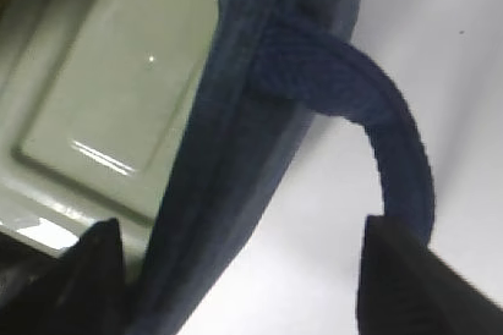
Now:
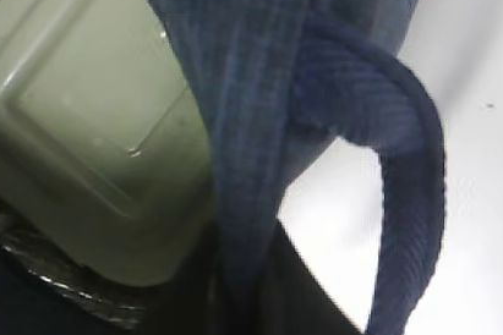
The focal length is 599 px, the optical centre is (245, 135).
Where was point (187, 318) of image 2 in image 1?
on the gripper
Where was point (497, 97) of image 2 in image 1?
out of view
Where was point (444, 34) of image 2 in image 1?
out of view
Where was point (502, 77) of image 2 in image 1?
out of view
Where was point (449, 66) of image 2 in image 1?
out of view
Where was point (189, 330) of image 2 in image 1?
on the gripper
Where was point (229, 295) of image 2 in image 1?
on the gripper
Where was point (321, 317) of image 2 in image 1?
on the gripper
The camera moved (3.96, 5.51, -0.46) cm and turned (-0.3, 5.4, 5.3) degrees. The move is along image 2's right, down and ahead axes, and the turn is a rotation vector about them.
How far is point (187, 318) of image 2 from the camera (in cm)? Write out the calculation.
Same point in image 1: it moves with the camera, so can't triangulate
Estimated depth ≈ 8.2 cm
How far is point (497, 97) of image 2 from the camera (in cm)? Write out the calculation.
Same point in image 1: out of view, so can't triangulate
Estimated depth ≈ 28.0 cm
